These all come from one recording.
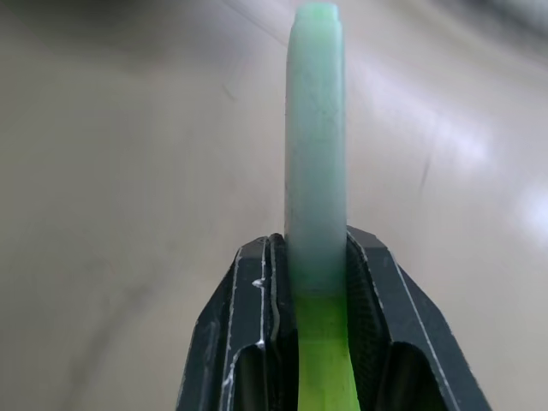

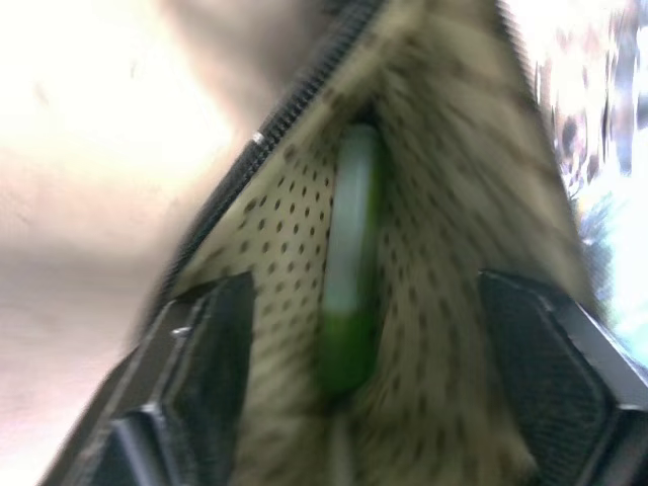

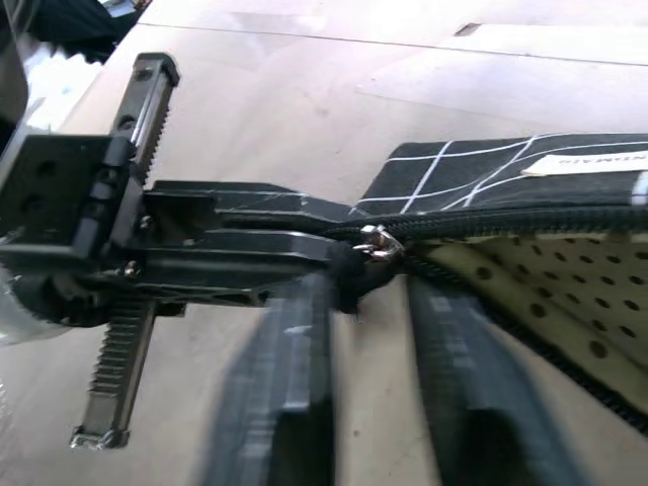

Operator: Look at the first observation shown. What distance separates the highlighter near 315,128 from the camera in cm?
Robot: ~8.1 cm
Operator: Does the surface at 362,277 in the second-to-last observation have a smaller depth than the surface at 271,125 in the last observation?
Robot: Yep
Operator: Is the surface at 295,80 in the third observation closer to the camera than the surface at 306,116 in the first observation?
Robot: Nope
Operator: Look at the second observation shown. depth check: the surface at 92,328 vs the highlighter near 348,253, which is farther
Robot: The highlighter near 348,253
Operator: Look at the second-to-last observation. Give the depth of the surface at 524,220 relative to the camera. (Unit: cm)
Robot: ~8.5 cm
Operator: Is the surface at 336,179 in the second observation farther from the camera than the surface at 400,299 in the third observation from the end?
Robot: Yep
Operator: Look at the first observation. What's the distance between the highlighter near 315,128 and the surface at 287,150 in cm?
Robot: ~0.9 cm
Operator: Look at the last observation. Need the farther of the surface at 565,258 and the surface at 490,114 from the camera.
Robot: The surface at 490,114
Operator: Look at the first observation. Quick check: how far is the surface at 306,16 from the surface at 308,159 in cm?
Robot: ~3.8 cm
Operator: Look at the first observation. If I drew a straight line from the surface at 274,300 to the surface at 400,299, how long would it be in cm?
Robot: ~2.4 cm
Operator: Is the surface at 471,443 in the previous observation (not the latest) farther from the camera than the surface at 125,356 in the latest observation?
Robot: Nope
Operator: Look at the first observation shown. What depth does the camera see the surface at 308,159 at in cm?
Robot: ~8.0 cm
